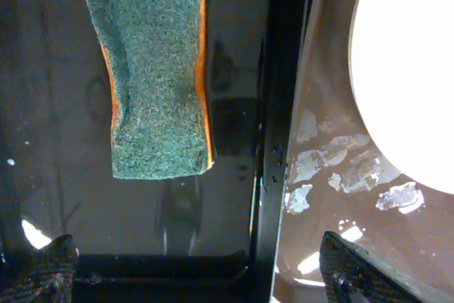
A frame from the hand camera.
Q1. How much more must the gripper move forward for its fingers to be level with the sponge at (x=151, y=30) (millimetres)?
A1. 66 mm

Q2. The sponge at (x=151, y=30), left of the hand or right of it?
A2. Left

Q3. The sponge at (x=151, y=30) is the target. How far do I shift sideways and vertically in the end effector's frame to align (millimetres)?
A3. Left: 21 mm, up: 67 mm

